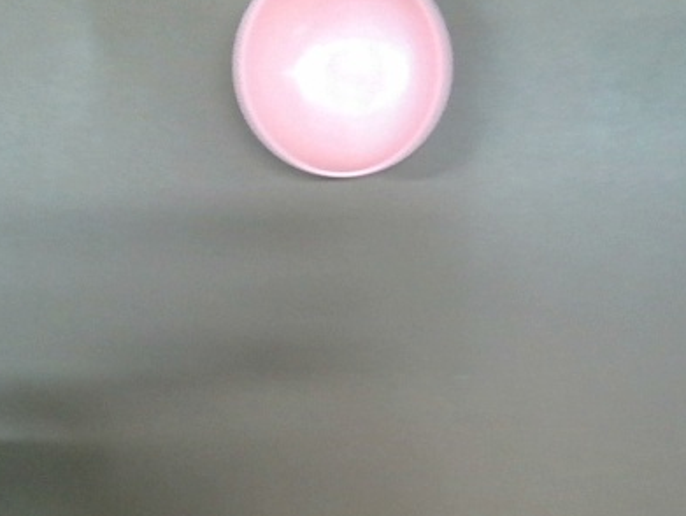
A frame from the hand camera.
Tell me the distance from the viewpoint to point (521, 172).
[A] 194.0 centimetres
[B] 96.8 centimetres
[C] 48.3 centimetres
[C]

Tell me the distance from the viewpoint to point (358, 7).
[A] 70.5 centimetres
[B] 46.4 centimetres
[B]

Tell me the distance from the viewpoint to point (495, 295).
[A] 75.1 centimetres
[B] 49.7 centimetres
[B]

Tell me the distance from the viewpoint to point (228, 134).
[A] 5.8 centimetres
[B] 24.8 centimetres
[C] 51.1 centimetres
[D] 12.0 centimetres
[C]

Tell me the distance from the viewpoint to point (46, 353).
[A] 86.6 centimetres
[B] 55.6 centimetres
[B]

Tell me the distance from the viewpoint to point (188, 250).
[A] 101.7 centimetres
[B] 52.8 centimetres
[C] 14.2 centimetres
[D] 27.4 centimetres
[B]

